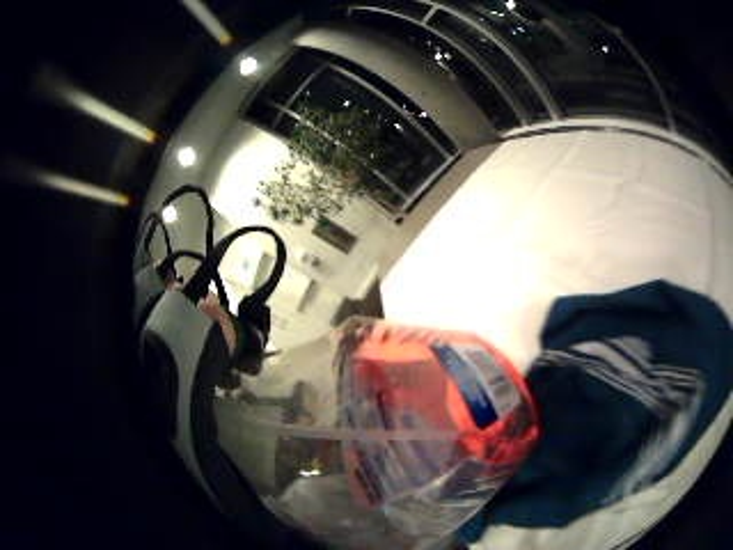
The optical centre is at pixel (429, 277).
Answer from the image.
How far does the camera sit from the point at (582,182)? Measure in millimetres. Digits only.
291
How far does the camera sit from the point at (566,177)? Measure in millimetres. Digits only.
333
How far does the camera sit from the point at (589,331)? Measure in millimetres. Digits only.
166
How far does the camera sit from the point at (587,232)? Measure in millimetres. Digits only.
248
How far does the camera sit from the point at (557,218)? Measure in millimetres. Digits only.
314
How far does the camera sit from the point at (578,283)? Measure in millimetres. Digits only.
227
